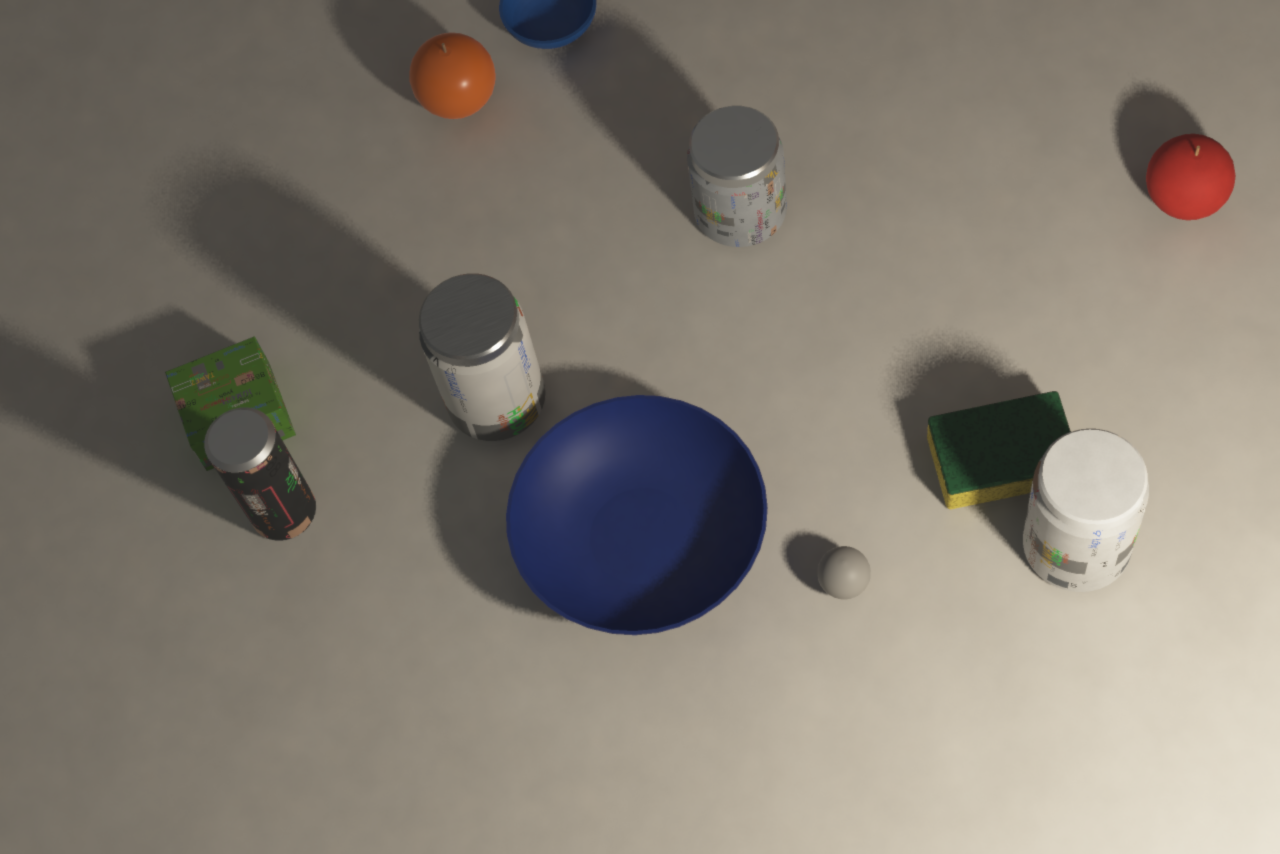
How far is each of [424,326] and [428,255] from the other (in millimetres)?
204

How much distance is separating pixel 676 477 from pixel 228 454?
0.344m

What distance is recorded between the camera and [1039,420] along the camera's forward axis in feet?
5.002

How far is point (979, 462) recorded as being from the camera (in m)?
1.514

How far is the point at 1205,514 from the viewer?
1.513m

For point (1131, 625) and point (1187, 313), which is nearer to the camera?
point (1131, 625)

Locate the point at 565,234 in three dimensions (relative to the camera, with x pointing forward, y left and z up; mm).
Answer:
(1682, 62, 161)

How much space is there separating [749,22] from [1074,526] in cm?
59.6

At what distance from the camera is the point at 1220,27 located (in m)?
1.711

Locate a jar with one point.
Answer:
(1085, 510)

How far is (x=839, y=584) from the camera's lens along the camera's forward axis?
1.481 meters

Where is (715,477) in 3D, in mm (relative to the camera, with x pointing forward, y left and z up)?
(1549, -58, -39)

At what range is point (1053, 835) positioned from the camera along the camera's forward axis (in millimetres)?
1415

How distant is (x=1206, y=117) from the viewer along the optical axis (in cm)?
167.2

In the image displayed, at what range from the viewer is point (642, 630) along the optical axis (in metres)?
1.463

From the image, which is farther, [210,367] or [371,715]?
[210,367]

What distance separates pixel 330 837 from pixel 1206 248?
827mm

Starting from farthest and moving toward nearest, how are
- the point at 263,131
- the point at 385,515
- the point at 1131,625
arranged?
1. the point at 263,131
2. the point at 385,515
3. the point at 1131,625
